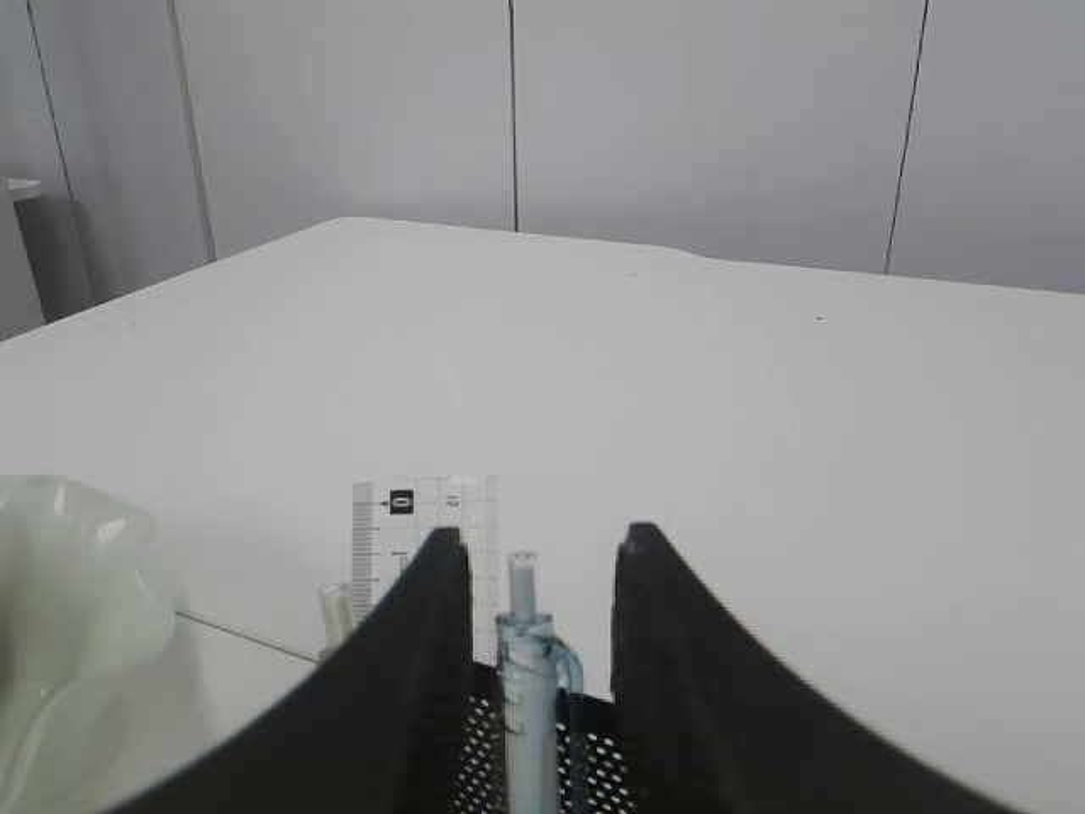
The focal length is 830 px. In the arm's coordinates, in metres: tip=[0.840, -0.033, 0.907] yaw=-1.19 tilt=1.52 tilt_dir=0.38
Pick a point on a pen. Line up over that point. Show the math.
Pen: at (528, 672)
Going straight down, the gripper lands: below the image
Gap right in the image: about -0.001 m
Gap up in the image: about -0.010 m (measured in the arm's xy plane; from this camera angle, the point appears above the landing spot)
Image right, in the arm's axes = (cos(yaw), sin(yaw)) = (cos(-1.19), sin(-1.19)) = (0.372, -0.928)
Image up, in the arm's axes = (-sin(yaw), cos(yaw)) = (0.928, 0.372)
Move = gap right * image right + gap up * image up = -0.001 * (0.372, -0.928) + (-0.010) * (0.928, 0.372) = (-0.010, -0.003) m
Goal = tip + move = (0.840, -0.033) + (-0.010, -0.003) = (0.830, -0.036) m
Distance to move = sqrt((-0.010)^2 + (-0.003)^2) = 0.010 m
Lined up already (within 0.02 m)? 0.010 < 0.02, so yes
